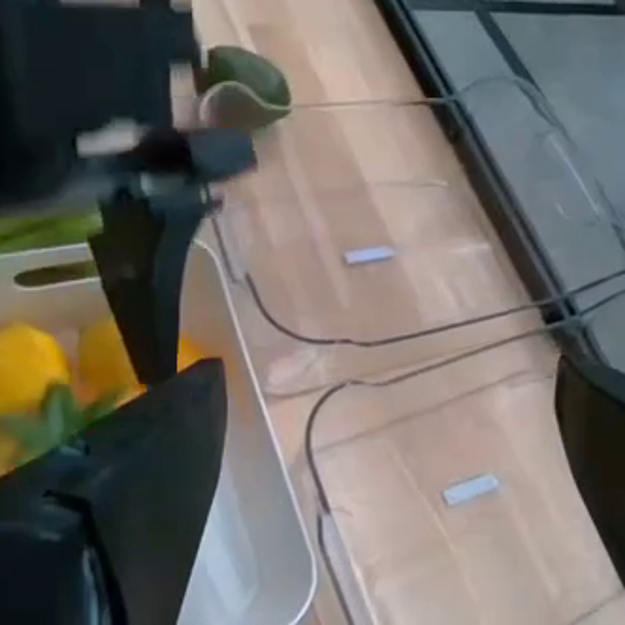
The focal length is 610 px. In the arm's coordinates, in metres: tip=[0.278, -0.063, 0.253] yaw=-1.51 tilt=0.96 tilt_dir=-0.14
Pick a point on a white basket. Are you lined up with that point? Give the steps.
White basket: pixel (255, 569)
Spot straight below the gripper: (215, 582)
Error right in the picture ≈ 0.020 m
Error up in the picture ≈ 0.007 m
Picture right, in the arm's axes = (cos(yaw), sin(yaw)) = (cos(-1.51), sin(-1.51)) = (0.061, -0.998)
Picture up, in the arm's axes = (-sin(yaw), cos(yaw)) = (0.998, 0.061)
Move = error right × picture right + error up × picture up = 0.020 × (0.061, -0.998) + 0.007 × (0.998, 0.061) = (0.008, -0.020) m
Goal = tip + move = (0.278, -0.063) + (0.008, -0.020) = (0.286, -0.083) m
Distance to move = √(0.008² + (-0.020)²) = 0.022 m
Lined up (within 0.02 m)? 0.022 ≥ 0.02, so no
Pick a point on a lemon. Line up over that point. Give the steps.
Lemon: pixel (16, 360)
Spot straight below the gripper: (215, 582)
Error right in the picture ≈ -0.111 m
Error up in the picture ≈ 0.088 m
Picture right, in the arm's axes = (cos(yaw), sin(yaw)) = (cos(-1.51), sin(-1.51)) = (0.061, -0.998)
Picture up, in the arm's axes = (-sin(yaw), cos(yaw)) = (0.998, 0.061)
Move = error right × picture right + error up × picture up = -0.111 × (0.061, -0.998) + 0.088 × (0.998, 0.061) = (0.081, 0.116) m
Goal = tip + move = (0.278, -0.063) + (0.081, 0.116) = (0.359, 0.053) m
Distance to move = √(0.081² + 0.116²) = 0.141 m
Already lined up (within 0.02 m)? 0.141 ≥ 0.02, so no
